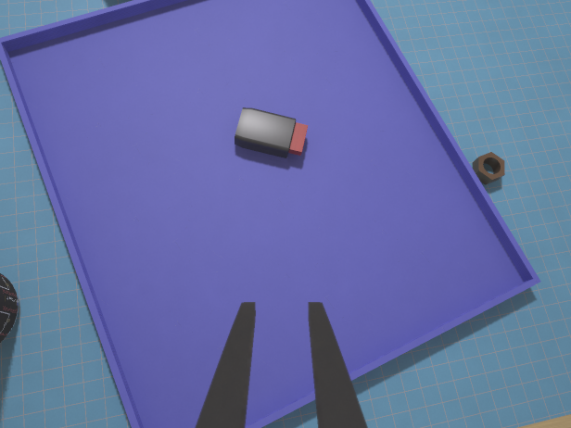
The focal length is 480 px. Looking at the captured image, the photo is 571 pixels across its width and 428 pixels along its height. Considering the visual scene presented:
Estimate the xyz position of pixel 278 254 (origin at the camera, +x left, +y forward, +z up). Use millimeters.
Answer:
(4, 315, -26)

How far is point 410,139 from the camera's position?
13.85 inches

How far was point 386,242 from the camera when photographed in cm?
32.5

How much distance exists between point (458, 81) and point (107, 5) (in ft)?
0.90

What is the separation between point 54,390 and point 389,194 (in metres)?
0.24

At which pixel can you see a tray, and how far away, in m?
(247, 215), 0.322 m

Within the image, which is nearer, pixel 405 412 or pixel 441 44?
pixel 405 412

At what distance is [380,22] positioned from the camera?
0.37 meters

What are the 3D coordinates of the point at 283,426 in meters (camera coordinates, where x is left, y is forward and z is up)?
(0.001, 0.285, -0.126)

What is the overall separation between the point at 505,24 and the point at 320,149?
0.20 meters

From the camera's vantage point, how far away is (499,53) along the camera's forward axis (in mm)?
389

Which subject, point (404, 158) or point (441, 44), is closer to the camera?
point (404, 158)

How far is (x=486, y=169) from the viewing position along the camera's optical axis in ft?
1.16

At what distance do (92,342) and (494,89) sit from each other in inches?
13.40

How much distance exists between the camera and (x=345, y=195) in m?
0.33

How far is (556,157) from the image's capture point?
1.190 ft

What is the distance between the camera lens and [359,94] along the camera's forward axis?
36.0 centimetres

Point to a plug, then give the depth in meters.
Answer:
[270,132], 0.327 meters

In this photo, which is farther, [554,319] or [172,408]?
[554,319]

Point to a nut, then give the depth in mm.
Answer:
[493, 163], 350 mm
